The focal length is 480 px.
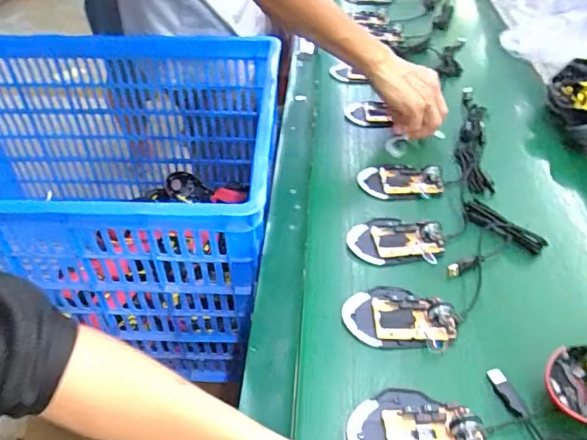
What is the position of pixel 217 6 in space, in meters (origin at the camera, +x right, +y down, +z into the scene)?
(-0.135, -0.380, 0.841)

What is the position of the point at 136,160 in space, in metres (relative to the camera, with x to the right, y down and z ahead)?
(-0.342, -0.130, 1.024)

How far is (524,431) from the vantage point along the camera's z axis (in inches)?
16.19

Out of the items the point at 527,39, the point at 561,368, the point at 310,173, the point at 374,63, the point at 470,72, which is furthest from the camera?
the point at 470,72

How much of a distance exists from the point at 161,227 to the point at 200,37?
1.461ft

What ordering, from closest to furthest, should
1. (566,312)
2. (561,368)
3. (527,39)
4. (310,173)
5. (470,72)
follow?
(561,368)
(566,312)
(310,173)
(527,39)
(470,72)

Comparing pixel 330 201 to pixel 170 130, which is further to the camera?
pixel 170 130

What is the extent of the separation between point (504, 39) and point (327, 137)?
1.602ft

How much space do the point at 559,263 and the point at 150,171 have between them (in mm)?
804

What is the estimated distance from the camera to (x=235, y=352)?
726 millimetres

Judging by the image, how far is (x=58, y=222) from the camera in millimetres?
547

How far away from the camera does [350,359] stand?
0.460 m

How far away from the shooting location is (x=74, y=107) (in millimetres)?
937

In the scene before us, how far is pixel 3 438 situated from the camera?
1.087 metres

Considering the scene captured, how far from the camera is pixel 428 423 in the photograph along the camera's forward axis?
1.343 ft

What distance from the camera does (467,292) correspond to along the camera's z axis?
1.703ft

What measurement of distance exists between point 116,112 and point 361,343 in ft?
2.349

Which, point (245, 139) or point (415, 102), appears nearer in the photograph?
point (415, 102)

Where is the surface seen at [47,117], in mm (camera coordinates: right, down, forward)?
(-500, -209, 949)

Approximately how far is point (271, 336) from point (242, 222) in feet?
0.452

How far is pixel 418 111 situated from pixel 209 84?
17.28 inches

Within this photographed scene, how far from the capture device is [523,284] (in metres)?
0.532

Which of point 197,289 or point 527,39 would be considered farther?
point 527,39
